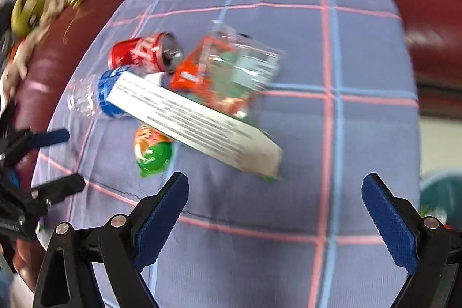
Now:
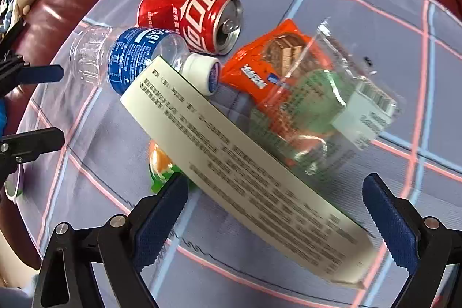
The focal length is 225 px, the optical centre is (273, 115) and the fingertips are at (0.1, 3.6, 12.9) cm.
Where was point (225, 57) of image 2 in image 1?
[174, 73]
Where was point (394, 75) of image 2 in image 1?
[298, 45]
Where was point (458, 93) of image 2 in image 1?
[367, 39]
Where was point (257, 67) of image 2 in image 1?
[191, 70]
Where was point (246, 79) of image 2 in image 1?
[186, 81]
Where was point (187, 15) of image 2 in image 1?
[140, 52]
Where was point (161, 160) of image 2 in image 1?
[141, 146]
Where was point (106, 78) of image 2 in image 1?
[100, 110]
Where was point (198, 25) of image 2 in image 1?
[148, 56]
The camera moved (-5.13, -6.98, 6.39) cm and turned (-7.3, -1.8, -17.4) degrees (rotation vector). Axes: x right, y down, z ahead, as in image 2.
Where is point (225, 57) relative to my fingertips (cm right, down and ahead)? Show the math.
Match in image 1: (174, 73)
Lens distortion: too large to triangulate
Estimated depth ~ 20.7 cm
Right of the camera ~ -4.6 cm
Down from the camera ~ -5.6 cm
From the fingertips = (right, down, depth) - fingertips = (-4.6, -5.6, 20.7) - (0.1, 3.6, 12.9) = (-4.7, -9.2, 7.8) cm
Between the fingers? no
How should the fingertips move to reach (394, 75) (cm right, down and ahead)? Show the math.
Match in image 1: (298, 45)
Lens distortion: too large to triangulate
Estimated depth ~ 20.4 cm
Right of the camera ~ 12.4 cm
Down from the camera ~ -4.1 cm
From the fingertips = (right, down, depth) - fingertips = (12.4, -4.1, 20.4) - (0.1, 3.6, 12.9) = (12.3, -7.7, 7.5) cm
Between the fingers? no
